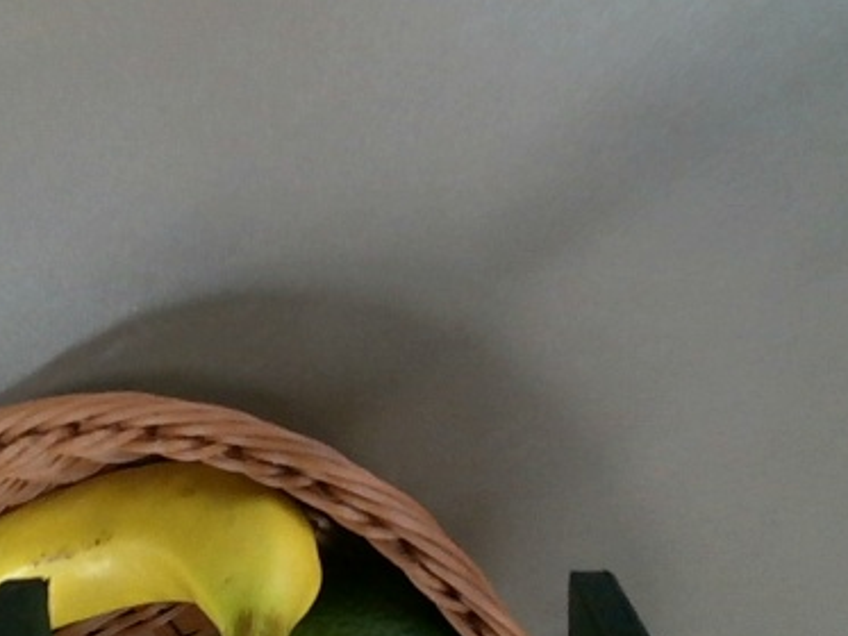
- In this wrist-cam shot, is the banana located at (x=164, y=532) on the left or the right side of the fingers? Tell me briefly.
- Left!
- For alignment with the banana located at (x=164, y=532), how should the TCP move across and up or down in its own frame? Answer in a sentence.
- Shift 4.4 centimeters left and 2.1 centimeters down.
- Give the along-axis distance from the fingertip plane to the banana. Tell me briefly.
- 7.4 centimeters ahead.
